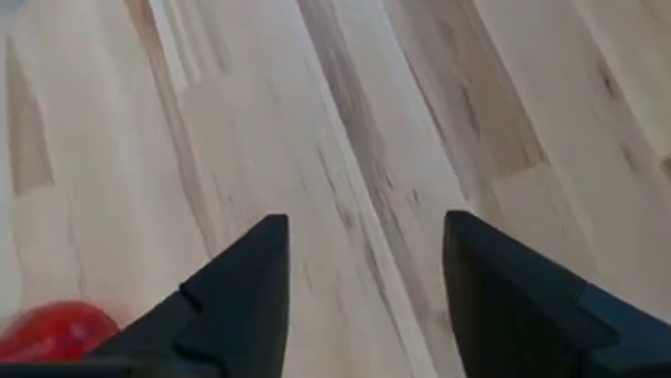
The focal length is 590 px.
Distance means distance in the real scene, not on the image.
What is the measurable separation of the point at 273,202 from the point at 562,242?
14.7 centimetres

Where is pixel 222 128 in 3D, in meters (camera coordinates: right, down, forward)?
(-0.065, -0.035, 0.336)

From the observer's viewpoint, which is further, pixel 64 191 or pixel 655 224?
pixel 64 191

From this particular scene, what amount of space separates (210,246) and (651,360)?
28.8 cm

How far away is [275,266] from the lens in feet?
0.280

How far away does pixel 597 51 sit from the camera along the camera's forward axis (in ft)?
0.948

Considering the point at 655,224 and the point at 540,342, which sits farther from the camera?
the point at 655,224

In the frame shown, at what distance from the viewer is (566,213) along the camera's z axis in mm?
285

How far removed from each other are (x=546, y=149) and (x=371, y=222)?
0.093 m

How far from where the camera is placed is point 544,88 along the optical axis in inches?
11.55

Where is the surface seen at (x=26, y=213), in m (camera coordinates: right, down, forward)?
(-0.194, 0.015, 0.363)

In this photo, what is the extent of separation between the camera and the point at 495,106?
29.9 cm

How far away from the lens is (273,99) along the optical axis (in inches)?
12.98

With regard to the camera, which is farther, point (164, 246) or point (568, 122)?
point (164, 246)

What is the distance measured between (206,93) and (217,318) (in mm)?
289

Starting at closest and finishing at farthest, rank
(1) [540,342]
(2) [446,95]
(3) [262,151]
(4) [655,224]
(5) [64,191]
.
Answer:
(1) [540,342] → (4) [655,224] → (2) [446,95] → (3) [262,151] → (5) [64,191]

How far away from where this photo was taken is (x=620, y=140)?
0.926 feet

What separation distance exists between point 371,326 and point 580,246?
0.351 ft

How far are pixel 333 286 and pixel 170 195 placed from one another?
0.358 ft

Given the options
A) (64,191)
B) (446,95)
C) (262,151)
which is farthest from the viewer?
(64,191)

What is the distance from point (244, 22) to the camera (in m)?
0.340

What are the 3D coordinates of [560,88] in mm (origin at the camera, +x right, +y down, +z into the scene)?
(111, -50, 291)

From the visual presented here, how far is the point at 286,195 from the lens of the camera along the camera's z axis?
32.1 centimetres
